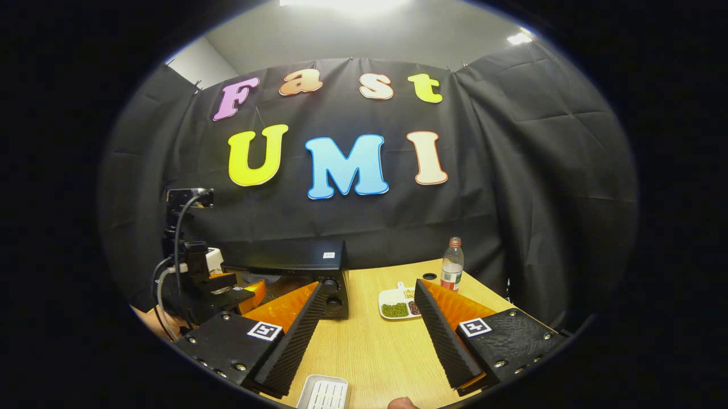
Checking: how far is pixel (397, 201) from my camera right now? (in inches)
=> 29 in
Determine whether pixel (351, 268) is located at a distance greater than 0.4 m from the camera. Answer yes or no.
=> Yes
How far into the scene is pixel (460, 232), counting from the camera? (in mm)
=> 775 mm
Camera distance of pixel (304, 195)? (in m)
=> 0.71 m
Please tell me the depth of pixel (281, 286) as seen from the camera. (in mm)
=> 351 mm
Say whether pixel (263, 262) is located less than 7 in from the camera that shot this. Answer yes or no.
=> No
